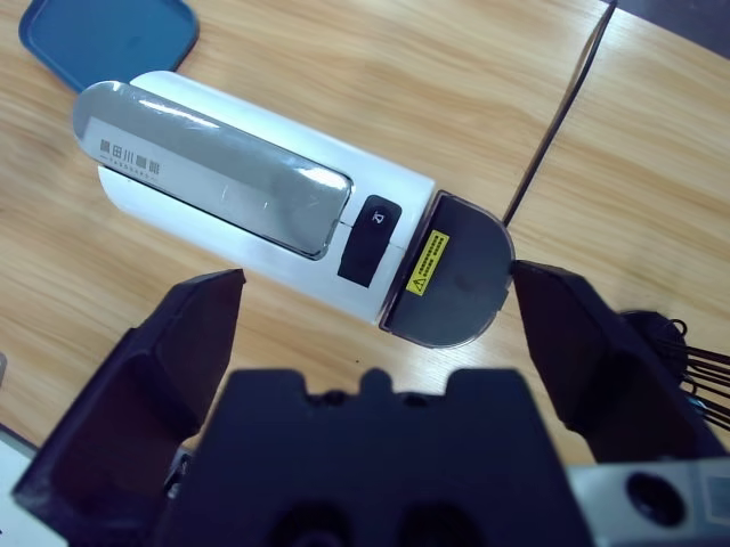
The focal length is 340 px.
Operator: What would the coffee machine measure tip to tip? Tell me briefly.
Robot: Estimated 283mm.
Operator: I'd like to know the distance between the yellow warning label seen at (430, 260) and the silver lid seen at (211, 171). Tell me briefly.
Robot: ~144mm
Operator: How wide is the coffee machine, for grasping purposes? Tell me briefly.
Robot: 92mm wide.
